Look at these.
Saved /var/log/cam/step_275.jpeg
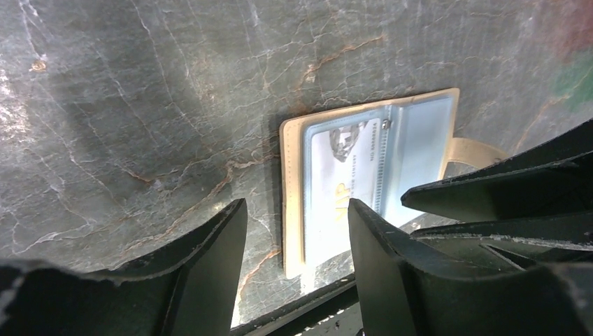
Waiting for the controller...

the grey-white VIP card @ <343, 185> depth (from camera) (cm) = 18.9
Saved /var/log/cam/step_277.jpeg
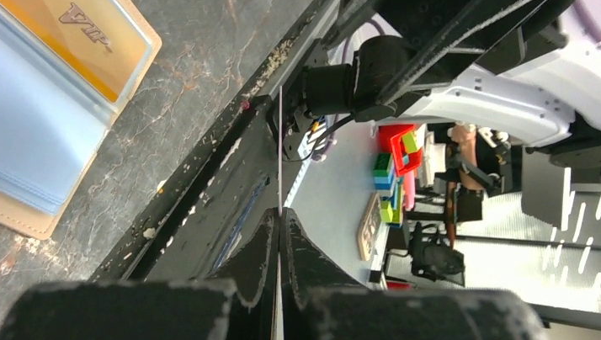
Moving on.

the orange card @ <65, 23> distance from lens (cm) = 19.3
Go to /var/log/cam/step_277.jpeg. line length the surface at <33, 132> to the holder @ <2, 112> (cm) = 1.6
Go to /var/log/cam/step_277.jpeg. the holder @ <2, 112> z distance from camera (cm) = 16.7
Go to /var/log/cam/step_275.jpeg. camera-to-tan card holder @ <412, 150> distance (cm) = 21.7
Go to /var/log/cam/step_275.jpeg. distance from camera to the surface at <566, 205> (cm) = 16.8
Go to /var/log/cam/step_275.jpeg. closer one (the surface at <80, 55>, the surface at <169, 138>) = surface at <80, 55>
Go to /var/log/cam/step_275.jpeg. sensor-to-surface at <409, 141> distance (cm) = 21.1
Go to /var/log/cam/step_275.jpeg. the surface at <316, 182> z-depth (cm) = 17.5
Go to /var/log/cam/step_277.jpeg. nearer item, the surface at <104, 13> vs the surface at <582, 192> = surface at <104, 13>
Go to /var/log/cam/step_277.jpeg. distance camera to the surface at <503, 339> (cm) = 3.1
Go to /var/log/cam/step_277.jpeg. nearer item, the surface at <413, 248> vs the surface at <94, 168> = surface at <94, 168>
